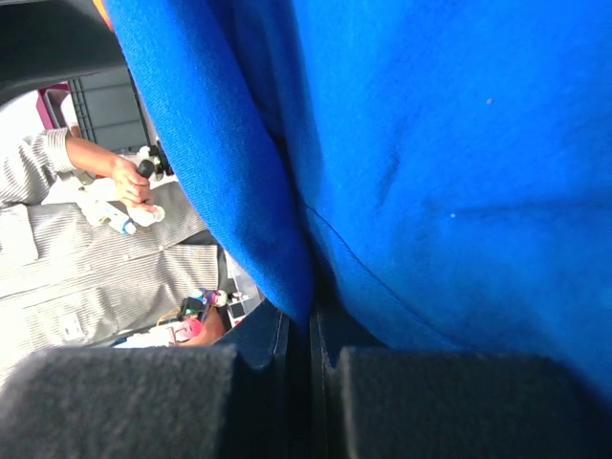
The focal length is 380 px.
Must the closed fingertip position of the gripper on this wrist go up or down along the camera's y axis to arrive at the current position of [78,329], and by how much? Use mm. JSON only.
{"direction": "down", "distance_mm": 228}

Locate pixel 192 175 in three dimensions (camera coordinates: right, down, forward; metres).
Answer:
(-0.029, -0.015, 0.094)

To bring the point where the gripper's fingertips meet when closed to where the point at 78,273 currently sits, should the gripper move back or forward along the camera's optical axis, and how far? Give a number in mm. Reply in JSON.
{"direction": "forward", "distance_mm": 840}

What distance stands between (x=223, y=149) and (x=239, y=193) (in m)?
0.011

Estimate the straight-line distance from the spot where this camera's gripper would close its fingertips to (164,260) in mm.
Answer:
1020

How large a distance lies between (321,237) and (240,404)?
67 millimetres

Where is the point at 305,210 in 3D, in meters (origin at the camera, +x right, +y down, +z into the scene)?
(0.000, -0.007, 0.109)

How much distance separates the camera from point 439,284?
7.9 centimetres

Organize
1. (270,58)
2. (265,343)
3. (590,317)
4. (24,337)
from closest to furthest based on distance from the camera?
(590,317), (265,343), (270,58), (24,337)

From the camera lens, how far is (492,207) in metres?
0.065

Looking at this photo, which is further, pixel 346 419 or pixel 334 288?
pixel 334 288

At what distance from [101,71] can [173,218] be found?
0.911 metres

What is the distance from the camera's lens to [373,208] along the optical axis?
0.087 meters

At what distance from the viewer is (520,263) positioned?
63mm

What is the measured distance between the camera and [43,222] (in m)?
0.991

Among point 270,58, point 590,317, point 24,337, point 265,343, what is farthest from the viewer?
point 24,337

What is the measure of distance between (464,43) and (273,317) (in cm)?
7.2

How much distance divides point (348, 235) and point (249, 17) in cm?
6.5

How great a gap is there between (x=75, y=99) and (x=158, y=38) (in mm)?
2323

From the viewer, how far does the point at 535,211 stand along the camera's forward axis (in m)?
0.059

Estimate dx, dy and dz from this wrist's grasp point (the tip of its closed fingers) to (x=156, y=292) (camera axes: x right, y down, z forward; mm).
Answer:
(-423, 146, 910)

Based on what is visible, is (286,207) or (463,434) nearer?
(463,434)

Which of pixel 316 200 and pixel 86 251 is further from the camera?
pixel 86 251

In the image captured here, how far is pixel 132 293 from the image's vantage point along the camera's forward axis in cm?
103.0

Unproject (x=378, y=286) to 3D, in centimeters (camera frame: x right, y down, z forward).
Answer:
(1.8, 1.3, 9.3)

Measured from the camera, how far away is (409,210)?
3.12 inches

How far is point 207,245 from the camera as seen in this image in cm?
111.6
